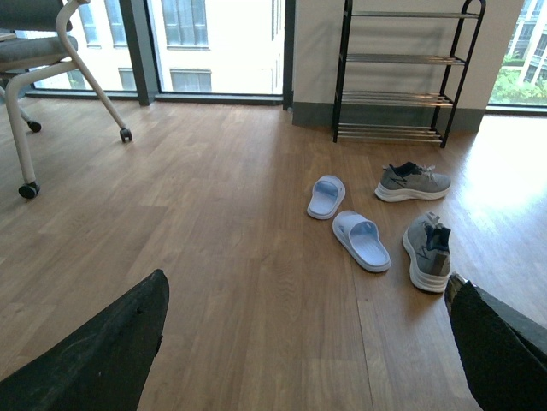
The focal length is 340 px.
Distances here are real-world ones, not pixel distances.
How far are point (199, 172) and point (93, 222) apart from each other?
416 mm

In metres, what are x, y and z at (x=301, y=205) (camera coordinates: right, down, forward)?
(0.089, -0.017, 1.093)

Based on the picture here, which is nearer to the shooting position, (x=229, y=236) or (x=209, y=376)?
(x=209, y=376)

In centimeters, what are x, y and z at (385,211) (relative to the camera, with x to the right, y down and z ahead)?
(34.9, 0.5, 105.7)

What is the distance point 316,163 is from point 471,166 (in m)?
0.598

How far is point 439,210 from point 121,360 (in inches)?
44.50

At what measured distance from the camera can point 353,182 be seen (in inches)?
47.67

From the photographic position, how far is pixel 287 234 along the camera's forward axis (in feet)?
3.161

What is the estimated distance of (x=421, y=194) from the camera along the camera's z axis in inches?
43.07

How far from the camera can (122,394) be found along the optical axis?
7.6 centimetres

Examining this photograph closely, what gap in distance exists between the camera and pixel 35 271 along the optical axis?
0.845 m

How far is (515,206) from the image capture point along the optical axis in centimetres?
107.0

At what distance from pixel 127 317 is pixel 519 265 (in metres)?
1.020

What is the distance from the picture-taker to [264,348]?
660mm

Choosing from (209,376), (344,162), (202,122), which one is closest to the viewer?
(209,376)

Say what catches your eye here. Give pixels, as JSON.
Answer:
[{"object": "wheeled chair", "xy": [52, 52]}]

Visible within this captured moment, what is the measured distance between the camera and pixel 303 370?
0.624 metres

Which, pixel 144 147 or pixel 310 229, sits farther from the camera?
pixel 144 147
